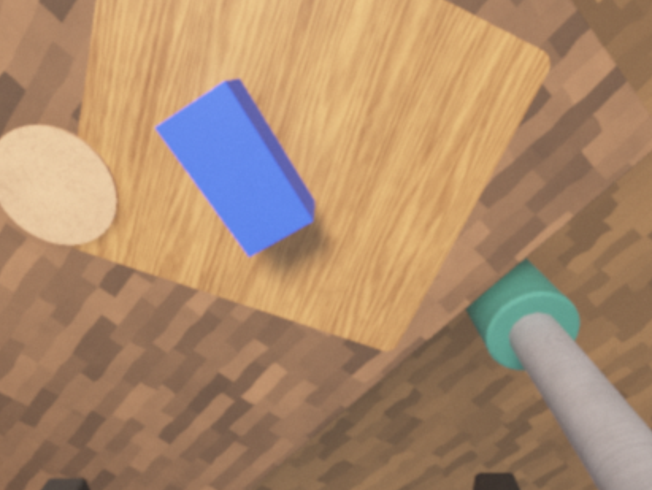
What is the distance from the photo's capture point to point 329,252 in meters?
0.406

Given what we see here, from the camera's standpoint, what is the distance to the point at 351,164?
37.7 cm

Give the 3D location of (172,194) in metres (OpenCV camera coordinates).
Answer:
(-0.129, -0.041, 0.388)

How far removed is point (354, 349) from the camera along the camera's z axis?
17.48 inches

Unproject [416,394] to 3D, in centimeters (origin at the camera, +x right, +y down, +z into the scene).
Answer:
(29.5, 48.5, 137.9)

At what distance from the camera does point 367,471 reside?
1506 mm

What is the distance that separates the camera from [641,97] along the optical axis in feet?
3.472

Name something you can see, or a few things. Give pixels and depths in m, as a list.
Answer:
- coaster (54, 184): 0.383 m
- block (240, 165): 0.323 m

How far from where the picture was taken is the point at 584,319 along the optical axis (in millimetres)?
1275

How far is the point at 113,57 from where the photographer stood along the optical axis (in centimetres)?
35.2

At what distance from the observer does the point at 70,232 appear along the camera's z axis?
0.397 m
